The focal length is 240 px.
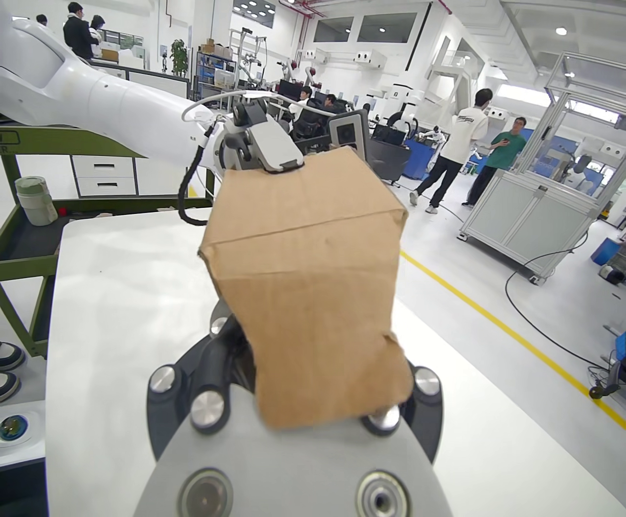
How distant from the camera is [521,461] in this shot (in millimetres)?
304

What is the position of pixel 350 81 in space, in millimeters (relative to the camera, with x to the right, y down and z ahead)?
(1288, -4537, 6042)

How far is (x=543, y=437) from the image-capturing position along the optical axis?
336 mm

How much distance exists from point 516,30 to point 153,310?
23.338 ft

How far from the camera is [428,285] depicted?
188.4 cm

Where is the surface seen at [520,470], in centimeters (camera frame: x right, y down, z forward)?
(31.2, 30.7, 29.4)

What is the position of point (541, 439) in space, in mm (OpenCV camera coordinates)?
(385, 297, 333)

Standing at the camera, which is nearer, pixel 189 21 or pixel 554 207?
pixel 554 207

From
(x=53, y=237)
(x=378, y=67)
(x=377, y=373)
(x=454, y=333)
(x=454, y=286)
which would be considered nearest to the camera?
(x=377, y=373)

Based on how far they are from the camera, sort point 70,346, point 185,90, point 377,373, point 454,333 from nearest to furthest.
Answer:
point 377,373 → point 70,346 → point 185,90 → point 454,333

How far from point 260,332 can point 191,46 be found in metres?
6.587

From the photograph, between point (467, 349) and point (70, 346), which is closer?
point (70, 346)

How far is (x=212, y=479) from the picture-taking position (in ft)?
0.159

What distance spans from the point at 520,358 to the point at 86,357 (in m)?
2.087

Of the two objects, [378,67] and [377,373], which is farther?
[378,67]

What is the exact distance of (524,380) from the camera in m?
1.267

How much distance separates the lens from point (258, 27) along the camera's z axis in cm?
577.8

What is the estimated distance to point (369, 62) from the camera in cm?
556.6

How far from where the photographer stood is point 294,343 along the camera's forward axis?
71 millimetres

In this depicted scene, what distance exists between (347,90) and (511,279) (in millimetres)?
6065

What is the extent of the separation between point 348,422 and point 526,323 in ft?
8.145

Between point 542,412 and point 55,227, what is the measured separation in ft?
7.237

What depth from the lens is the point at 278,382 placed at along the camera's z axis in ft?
0.216
